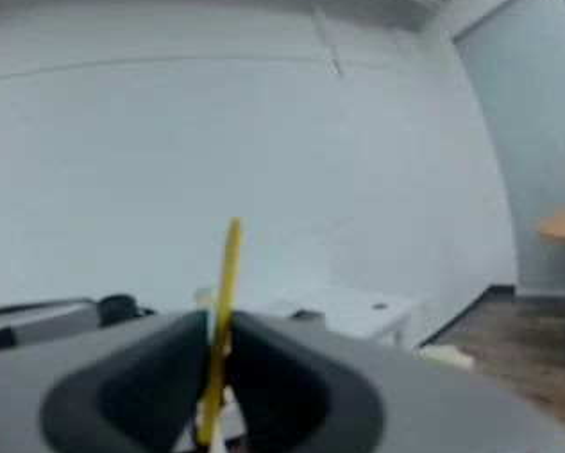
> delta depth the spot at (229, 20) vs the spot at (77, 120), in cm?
Roughly 45.1 centimetres.
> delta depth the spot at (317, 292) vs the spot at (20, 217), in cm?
Roughly 58.8 centimetres.
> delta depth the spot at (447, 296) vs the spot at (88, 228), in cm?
Roughly 110.7 centimetres.
